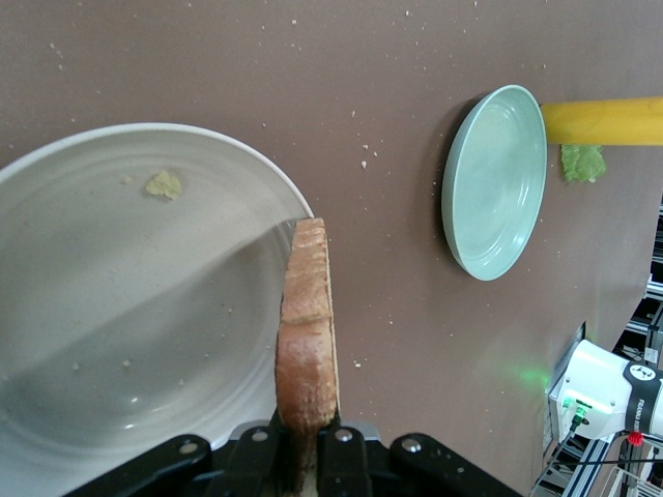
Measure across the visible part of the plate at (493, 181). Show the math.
True span ≈ 19.0 cm
Opposite edges: (474, 276), (513, 85)
Apparent span = √((513 − 474)² + (276 − 85)²) = 195 px
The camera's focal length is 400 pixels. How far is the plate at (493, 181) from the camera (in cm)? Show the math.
Distance from the camera = focal length × true span ÷ apparent span = 400 × 19.0 ÷ 195 = 39.0 cm
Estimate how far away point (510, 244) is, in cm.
46.2
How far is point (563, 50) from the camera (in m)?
0.494
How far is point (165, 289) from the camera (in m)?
0.210
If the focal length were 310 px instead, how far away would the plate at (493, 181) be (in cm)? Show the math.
Distance from the camera = focal length × true span ÷ apparent span = 310 × 19.0 ÷ 195 = 30.2 cm
